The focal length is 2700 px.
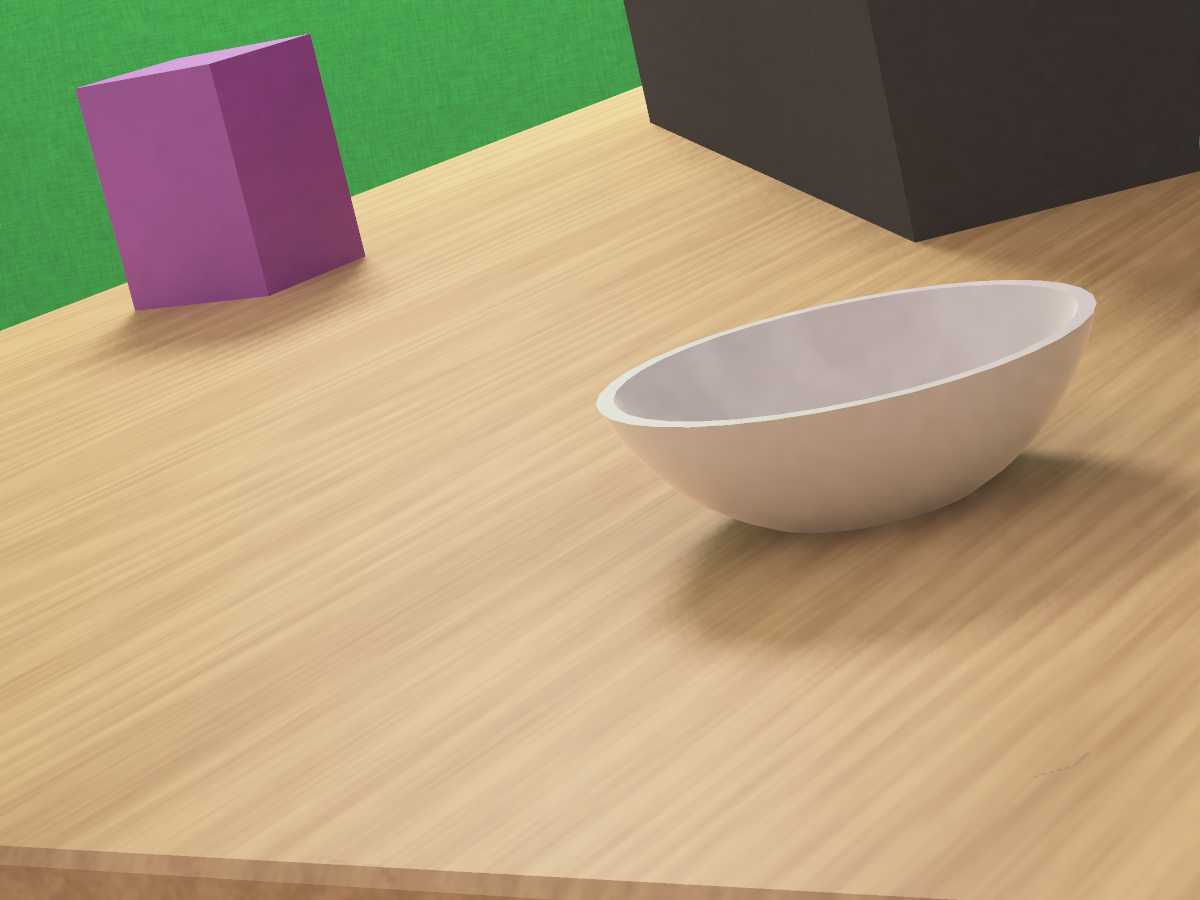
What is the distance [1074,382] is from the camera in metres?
0.505

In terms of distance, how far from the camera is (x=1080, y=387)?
501 mm

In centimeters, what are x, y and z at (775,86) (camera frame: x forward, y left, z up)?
(80.8, -5.2, 10.9)

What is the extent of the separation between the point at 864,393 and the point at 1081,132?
0.728 feet

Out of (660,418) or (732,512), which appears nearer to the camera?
(732,512)

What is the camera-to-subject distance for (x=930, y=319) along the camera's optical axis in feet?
1.597

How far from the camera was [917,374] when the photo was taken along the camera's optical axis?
1.592 ft

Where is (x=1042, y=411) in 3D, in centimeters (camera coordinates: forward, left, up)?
(43.4, -7.1, 0.6)

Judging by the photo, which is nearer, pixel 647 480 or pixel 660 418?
pixel 660 418

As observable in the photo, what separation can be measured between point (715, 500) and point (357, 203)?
1.999ft

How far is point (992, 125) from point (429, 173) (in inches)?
16.81

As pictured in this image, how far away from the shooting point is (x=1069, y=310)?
45.5 centimetres

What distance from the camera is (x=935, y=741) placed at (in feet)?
1.119

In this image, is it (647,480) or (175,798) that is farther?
(647,480)

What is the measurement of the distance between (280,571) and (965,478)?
0.138 meters

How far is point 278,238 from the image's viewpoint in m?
0.851

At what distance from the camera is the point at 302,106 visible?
0.863 metres
